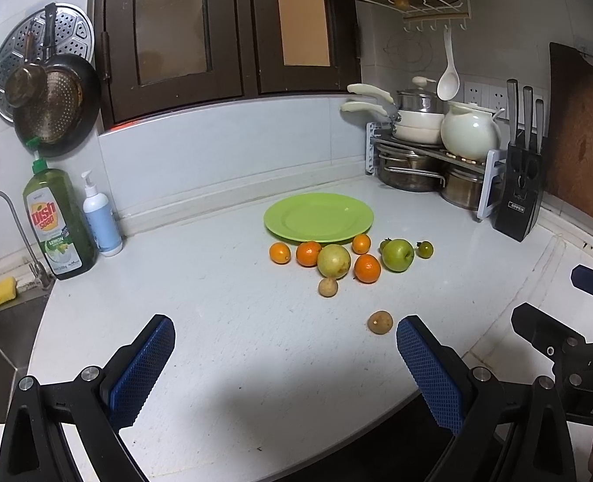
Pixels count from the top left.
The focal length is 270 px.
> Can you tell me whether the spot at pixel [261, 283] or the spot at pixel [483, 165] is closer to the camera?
Of the spot at pixel [261, 283] and the spot at pixel [483, 165], nearest the camera position is the spot at pixel [261, 283].
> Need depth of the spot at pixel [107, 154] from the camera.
The camera sees the spot at pixel [107, 154] at a depth of 46.3 cm.
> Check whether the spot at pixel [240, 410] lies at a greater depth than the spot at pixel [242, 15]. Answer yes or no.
No.
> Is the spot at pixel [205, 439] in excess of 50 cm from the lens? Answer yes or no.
No.
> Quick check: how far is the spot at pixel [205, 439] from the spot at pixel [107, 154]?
The vector from the spot at pixel [205, 439] to the spot at pixel [107, 154] has a length of 57.1 cm.
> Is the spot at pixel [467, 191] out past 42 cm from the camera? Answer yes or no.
Yes.
